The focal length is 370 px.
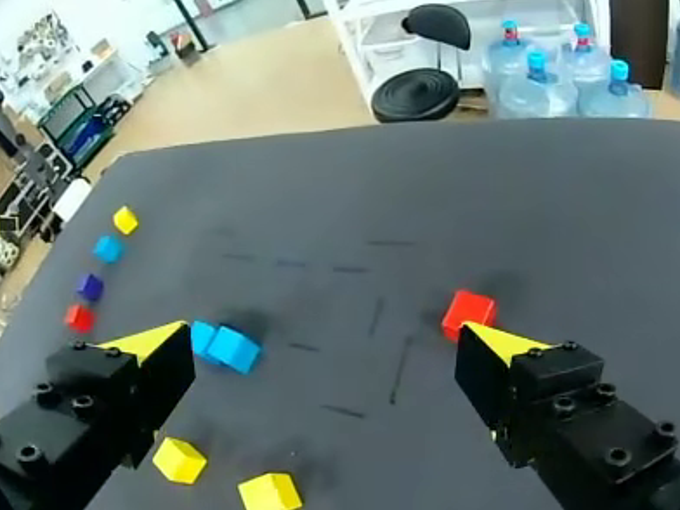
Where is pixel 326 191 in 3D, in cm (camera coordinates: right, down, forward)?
(-1.5, -7.3, 42.2)

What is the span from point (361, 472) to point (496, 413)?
19.7 cm

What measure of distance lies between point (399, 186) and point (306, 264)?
0.422 ft

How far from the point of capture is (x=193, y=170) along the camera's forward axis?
0.58 meters

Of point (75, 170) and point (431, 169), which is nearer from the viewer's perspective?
point (431, 169)

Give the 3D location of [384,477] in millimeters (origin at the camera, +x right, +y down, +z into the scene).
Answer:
(31, 164, 229)

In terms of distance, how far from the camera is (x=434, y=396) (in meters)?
0.25

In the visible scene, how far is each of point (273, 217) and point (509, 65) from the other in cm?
98.9

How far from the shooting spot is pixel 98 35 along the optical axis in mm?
2993

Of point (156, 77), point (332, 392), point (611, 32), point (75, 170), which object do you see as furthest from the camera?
point (156, 77)

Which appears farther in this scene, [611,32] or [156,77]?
[156,77]

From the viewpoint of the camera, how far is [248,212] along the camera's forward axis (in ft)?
1.49

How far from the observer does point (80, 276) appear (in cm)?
53.3

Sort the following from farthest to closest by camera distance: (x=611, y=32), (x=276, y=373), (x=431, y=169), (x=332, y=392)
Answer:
1. (x=611, y=32)
2. (x=431, y=169)
3. (x=276, y=373)
4. (x=332, y=392)

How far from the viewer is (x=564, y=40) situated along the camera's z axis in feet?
3.21

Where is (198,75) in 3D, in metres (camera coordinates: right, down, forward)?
(-1.449, -1.777, 3.195)

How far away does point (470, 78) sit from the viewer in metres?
1.33

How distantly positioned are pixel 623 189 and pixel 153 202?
0.67 m

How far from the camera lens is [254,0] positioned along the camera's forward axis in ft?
9.51

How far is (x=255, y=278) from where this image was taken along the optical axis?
387 mm

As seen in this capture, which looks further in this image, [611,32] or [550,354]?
[611,32]

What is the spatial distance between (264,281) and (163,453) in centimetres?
20.5

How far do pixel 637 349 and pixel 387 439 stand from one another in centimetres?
19.8
